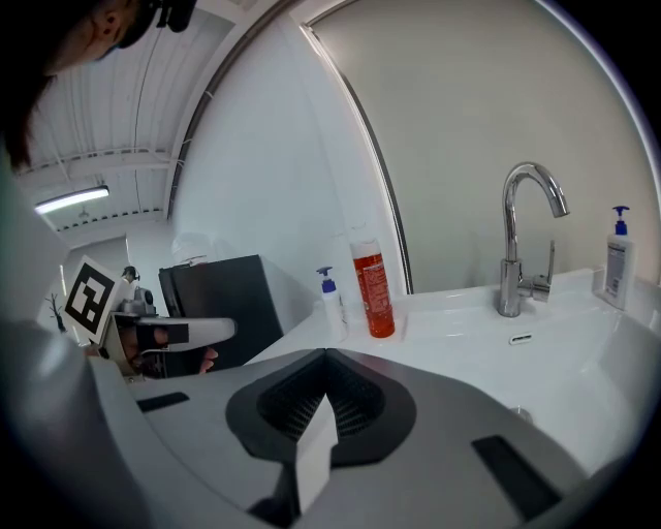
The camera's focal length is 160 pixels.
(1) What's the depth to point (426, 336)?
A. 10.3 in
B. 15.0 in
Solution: A. 10.3 in
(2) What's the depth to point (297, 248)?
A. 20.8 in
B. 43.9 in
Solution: A. 20.8 in
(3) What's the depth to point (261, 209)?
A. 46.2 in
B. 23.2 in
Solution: B. 23.2 in
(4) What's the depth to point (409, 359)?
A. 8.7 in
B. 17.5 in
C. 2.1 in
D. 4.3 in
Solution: A. 8.7 in
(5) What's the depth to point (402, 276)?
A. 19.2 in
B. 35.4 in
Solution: A. 19.2 in
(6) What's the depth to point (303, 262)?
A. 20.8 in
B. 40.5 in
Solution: A. 20.8 in
